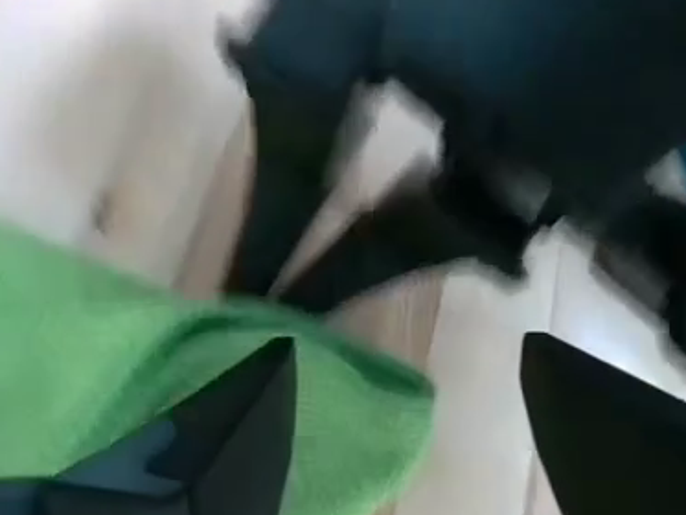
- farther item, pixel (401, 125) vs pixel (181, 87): pixel (401, 125)
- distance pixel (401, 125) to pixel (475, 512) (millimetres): 123
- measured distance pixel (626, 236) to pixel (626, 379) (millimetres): 45
